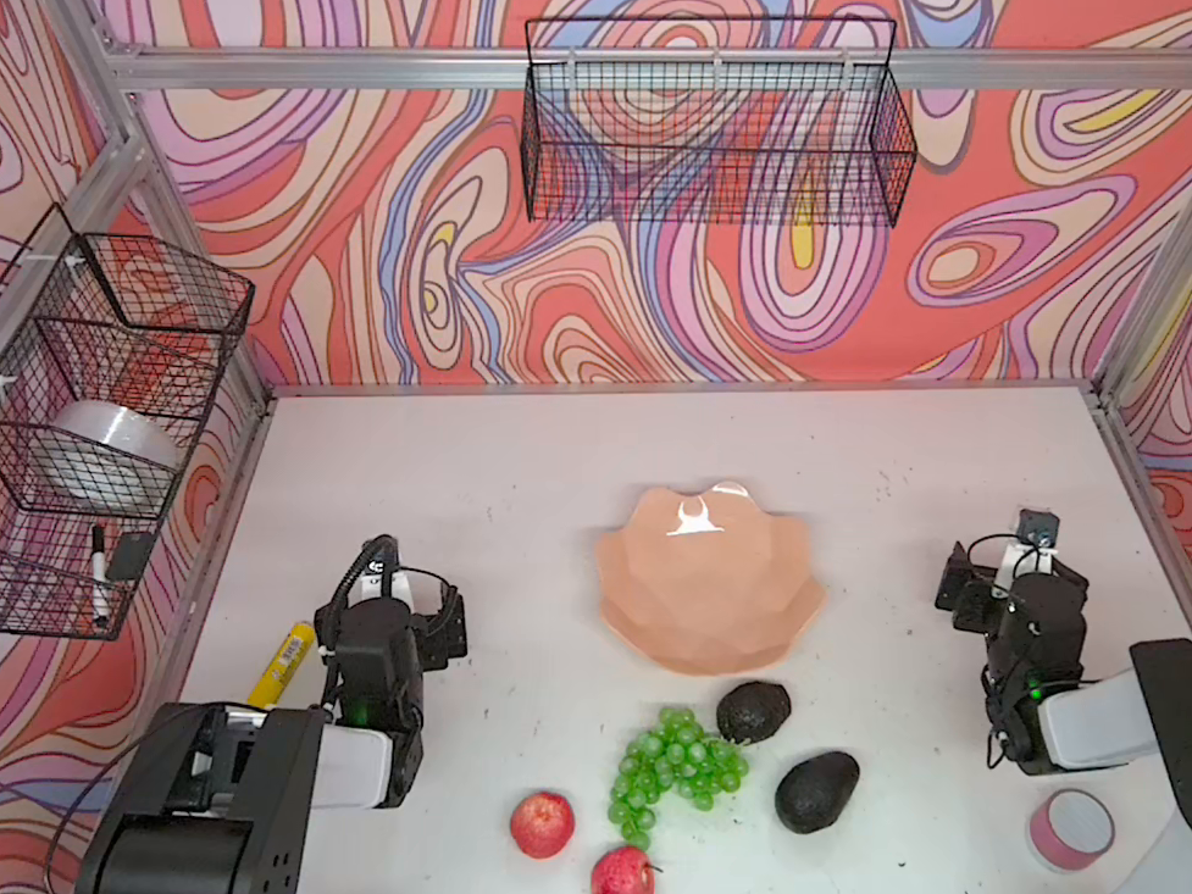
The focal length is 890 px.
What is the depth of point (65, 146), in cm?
87.2
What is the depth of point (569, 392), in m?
1.274
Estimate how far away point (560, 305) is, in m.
1.178
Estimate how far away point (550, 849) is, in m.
0.822
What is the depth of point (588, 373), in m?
1.269
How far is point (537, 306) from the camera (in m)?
1.179
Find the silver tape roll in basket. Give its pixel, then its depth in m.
(131, 444), 0.749 m
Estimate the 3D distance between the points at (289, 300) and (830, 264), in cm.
69.9
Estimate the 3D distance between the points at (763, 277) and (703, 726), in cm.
57.5
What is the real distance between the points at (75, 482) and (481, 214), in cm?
53.6
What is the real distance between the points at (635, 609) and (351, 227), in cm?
57.0
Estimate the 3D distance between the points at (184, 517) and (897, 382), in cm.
96.1
